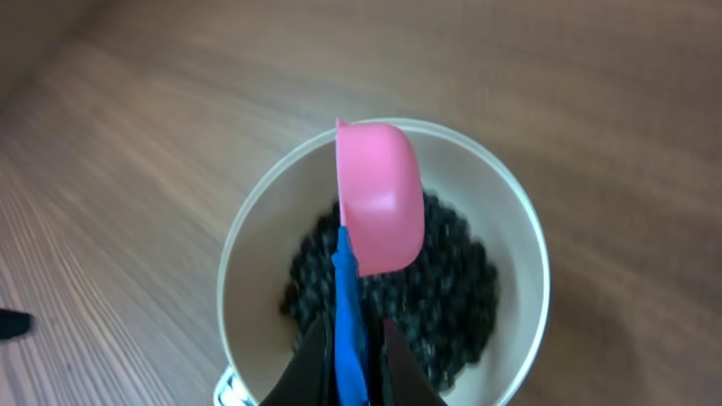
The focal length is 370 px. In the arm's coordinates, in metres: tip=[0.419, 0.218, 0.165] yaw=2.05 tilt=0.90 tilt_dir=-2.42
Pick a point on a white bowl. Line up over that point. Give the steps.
White bowl: pixel (469, 178)
Going straight down, the gripper lands at: (435, 359)
Gap right in the picture ~ 0.035 m
Gap up in the picture ~ 0.090 m
Picture right, in the arm's axes = (cos(yaw), sin(yaw)) = (cos(2.05), sin(2.05)) = (-0.461, 0.887)
Picture up, in the arm's axes = (-sin(yaw), cos(yaw)) = (-0.887, -0.461)
Move = gap right * picture right + gap up * picture up = 0.035 * (-0.461, 0.887) + 0.090 * (-0.887, -0.461) = (-0.096, -0.010) m
New position = tip + move = (0.419, 0.218) + (-0.096, -0.010) = (0.323, 0.208) m
Length of the move = sqrt((-0.096)**2 + (-0.010)**2) = 0.097 m
Lined up already (within 0.02 m)? 0.097 >= 0.02, so no
